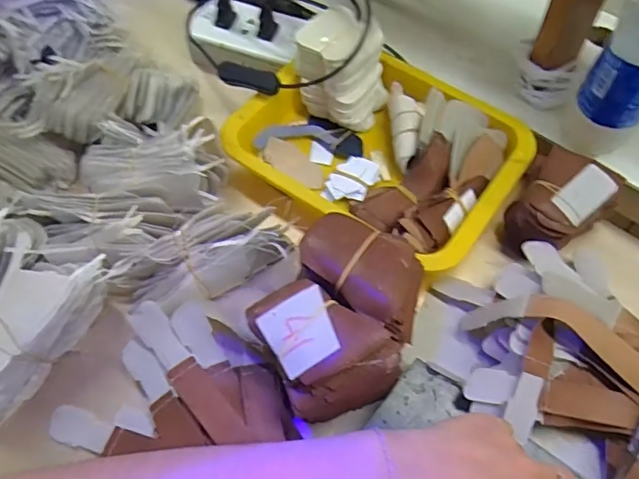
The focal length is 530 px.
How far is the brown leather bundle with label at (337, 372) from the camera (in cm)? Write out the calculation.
Opposite edges: (296, 280), (362, 407)
True size: about 10.5 cm
Size in the image = sqrt((362 - 296)^2 + (407 - 280)^2) = 143 px
Depth = focal length * true size / size in the image = 530 * 10.5 / 143 = 38.9 cm
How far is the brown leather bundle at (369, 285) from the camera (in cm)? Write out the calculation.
Opposite edges: (305, 232), (417, 302)
True size: about 10.4 cm
Size in the image = sqrt((417 - 305)^2 + (302 - 232)^2) = 132 px
Depth = focal length * true size / size in the image = 530 * 10.4 / 132 = 41.8 cm
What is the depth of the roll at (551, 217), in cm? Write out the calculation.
Opposite edges: (578, 154), (516, 257)
True size: about 10.7 cm
Size in the image = sqrt((578 - 516)^2 + (257 - 154)^2) = 120 px
Depth = focal length * true size / size in the image = 530 * 10.7 / 120 = 47.3 cm
